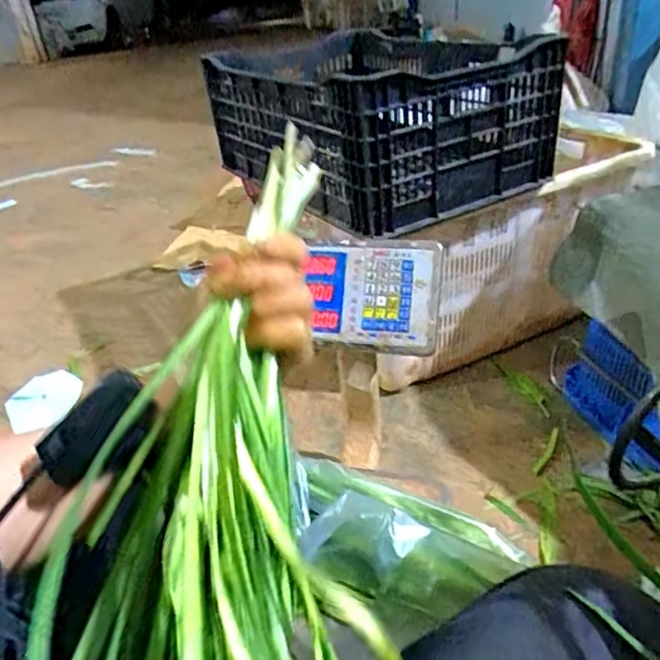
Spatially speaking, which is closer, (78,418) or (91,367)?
(78,418)

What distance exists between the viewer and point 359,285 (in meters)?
0.783

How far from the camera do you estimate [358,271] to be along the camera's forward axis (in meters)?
0.787

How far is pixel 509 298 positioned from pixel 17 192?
7.426 feet

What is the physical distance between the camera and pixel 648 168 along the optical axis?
4.073 feet

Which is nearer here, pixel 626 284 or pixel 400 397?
pixel 626 284

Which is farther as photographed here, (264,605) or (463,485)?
(463,485)

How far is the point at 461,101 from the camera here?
109.3 cm

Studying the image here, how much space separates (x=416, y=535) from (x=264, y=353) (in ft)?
0.859

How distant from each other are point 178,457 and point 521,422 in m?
0.875

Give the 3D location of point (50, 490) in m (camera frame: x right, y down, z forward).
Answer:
(-0.169, 0.097, 0.356)

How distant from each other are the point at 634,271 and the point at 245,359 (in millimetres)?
796

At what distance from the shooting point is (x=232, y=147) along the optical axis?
120.4 cm

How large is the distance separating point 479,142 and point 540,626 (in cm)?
81.9

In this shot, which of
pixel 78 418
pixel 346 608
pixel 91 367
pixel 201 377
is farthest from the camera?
pixel 91 367

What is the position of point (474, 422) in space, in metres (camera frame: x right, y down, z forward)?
(0.264, 0.170, 1.078)

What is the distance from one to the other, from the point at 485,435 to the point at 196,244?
1.213 metres

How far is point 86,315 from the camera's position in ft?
5.247

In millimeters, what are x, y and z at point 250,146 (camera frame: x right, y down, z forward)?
(-154, -357, 1146)

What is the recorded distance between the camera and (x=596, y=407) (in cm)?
103.7

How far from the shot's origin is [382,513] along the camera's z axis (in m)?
0.519

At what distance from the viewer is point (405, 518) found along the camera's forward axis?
20.73 inches

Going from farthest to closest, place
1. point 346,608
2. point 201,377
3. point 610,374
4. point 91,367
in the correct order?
point 91,367
point 610,374
point 201,377
point 346,608
